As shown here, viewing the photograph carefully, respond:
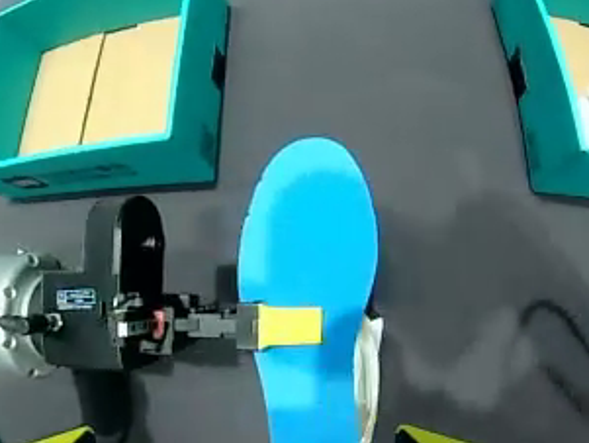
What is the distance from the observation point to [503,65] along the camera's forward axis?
0.497m

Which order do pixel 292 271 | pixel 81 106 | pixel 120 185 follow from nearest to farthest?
pixel 292 271, pixel 120 185, pixel 81 106

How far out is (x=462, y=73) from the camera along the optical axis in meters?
0.502

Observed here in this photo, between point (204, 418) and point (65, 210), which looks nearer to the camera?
point (204, 418)

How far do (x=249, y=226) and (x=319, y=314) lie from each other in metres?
0.073

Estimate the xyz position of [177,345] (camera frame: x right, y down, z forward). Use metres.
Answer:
(-0.069, 0.072, 0.229)

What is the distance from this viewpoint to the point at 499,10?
0.485 meters

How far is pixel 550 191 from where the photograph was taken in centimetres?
44.5

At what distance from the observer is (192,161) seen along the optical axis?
45.9cm

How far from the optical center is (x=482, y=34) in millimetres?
510

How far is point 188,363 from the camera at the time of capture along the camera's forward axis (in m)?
0.471

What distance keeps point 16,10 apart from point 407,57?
598 millimetres

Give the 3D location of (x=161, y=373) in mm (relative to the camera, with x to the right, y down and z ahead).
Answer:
(-165, 187, 473)

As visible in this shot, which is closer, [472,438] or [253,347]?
[253,347]

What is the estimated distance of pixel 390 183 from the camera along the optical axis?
0.485m

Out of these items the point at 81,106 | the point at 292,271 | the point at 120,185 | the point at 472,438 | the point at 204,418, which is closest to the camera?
the point at 292,271

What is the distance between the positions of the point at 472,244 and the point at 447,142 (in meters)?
0.127

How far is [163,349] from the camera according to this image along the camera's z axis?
22.6cm

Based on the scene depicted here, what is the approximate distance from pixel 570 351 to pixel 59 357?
531 mm

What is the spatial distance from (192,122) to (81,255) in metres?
0.258

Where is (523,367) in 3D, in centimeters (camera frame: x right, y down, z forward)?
(27.6, 15.8, 41.6)

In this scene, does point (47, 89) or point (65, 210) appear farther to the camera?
point (47, 89)

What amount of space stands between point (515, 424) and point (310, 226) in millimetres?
371
